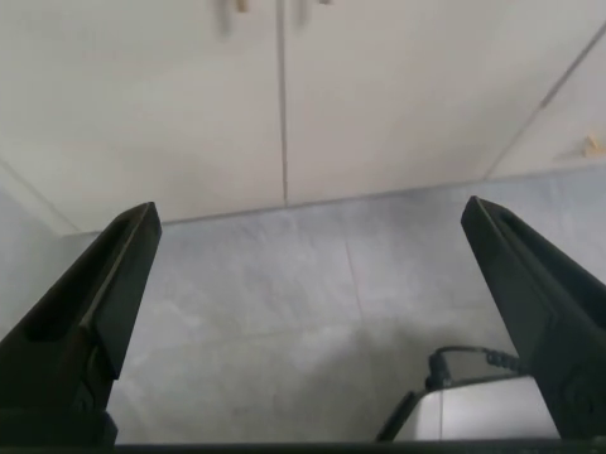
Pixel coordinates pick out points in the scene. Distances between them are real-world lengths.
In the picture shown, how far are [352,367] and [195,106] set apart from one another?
539 mm

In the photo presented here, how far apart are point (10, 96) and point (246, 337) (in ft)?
1.770

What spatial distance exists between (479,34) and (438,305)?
0.510 m

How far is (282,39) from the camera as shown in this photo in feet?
1.406

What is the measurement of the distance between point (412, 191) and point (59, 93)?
2.260ft

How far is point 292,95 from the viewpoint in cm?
50.4

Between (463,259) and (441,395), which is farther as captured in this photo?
(463,259)

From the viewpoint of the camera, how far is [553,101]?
60.6 cm

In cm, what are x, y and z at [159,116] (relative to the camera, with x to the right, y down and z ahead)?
(-17.7, -13.6, 49.7)

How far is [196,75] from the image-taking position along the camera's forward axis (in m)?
0.450

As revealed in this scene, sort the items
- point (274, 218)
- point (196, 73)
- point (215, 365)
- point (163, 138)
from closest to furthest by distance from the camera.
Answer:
point (196, 73)
point (163, 138)
point (215, 365)
point (274, 218)

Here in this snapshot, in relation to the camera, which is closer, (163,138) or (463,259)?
(163,138)

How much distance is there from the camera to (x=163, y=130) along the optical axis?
52.1 cm

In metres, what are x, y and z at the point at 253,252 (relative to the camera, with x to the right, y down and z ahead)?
(-0.104, 0.054, 0.839)

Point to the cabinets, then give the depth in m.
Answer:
[322, 139], 0.596 m

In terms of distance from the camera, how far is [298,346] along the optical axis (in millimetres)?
773

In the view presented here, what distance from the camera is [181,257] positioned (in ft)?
2.719

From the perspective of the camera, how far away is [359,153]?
0.646 metres
